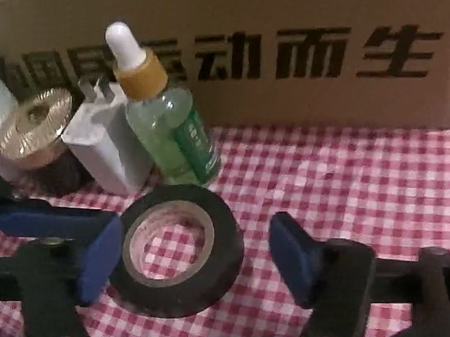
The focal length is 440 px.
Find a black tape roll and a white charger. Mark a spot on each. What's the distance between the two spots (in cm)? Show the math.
Black tape roll: at (182, 295), depth ≈ 17.2 cm
White charger: at (98, 134), depth ≈ 20.9 cm
Offset in the image plane ≈ 7.9 cm
Depth offset = 20.9 − 17.2 = 3.7 cm
Total distance = √(offset in the image plane² + depth offset²) = √(7.9² + 3.7²) = 8.7 cm
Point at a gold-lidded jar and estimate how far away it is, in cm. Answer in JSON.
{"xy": [30, 134], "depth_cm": 23.7}
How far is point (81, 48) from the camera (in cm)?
22.9
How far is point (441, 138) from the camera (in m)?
0.188
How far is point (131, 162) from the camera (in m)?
0.228
